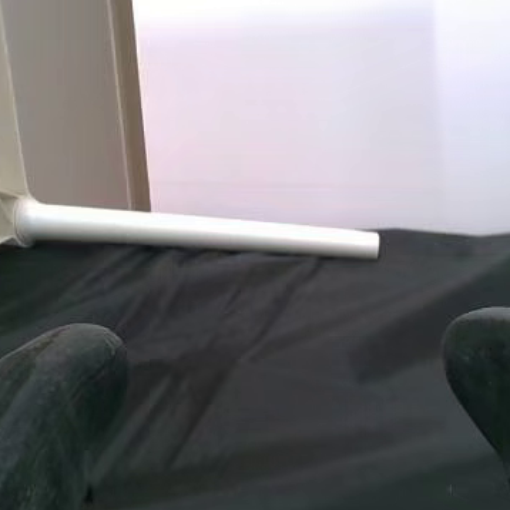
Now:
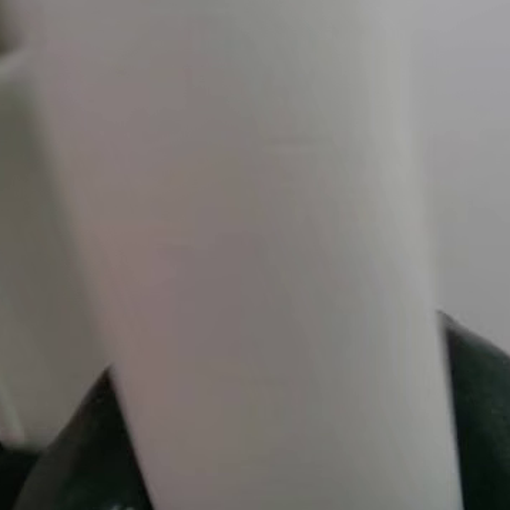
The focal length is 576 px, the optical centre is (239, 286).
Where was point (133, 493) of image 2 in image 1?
on the gripper
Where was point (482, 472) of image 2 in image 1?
on the gripper
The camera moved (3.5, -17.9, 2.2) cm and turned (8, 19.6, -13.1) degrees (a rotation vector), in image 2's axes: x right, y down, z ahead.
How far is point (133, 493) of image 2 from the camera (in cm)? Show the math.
Match in image 1: it moves with the camera, so can't triangulate
Estimated depth ≈ 6.0 cm
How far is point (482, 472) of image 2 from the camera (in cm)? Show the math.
Match in image 1: it moves with the camera, so can't triangulate
Estimated depth ≈ 6.2 cm
